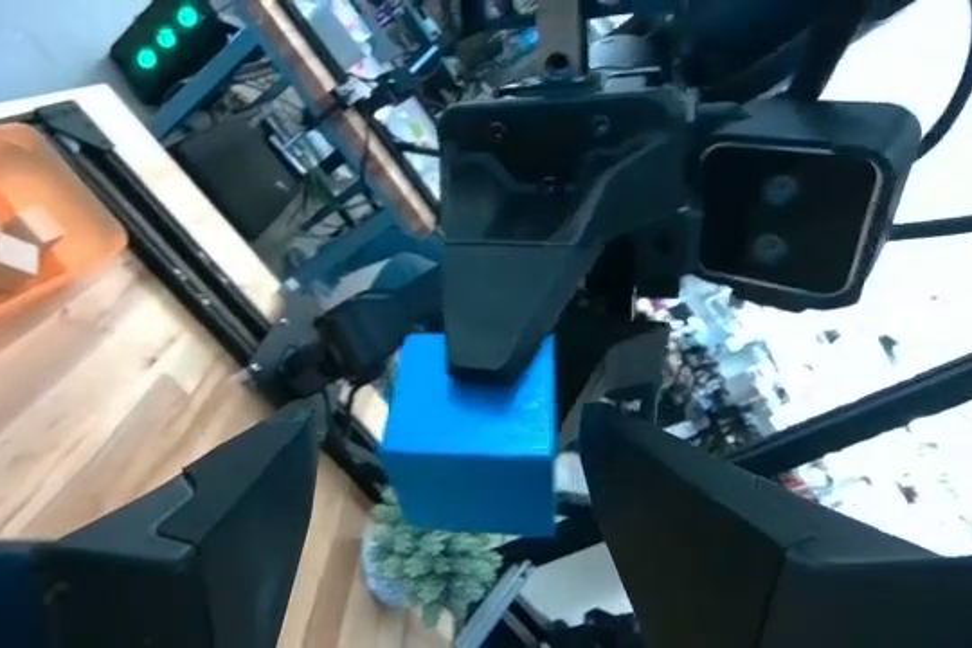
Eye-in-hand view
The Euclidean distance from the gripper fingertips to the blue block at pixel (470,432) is 0.5 centimeters.
